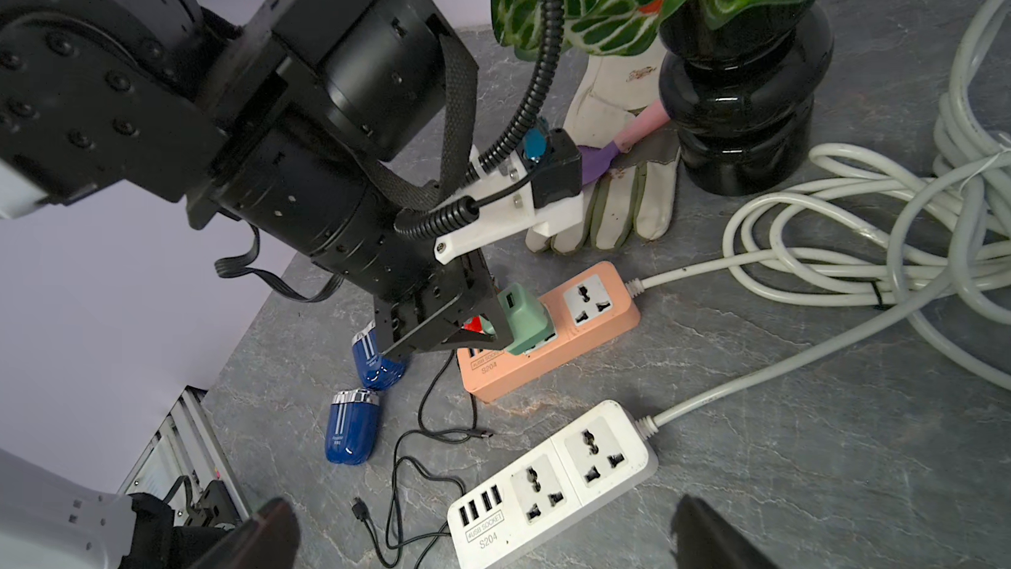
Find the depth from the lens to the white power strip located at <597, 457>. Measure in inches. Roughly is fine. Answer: Looks like 11 inches.
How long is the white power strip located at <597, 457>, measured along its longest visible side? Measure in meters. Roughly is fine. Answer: Somewhere around 0.16 meters.
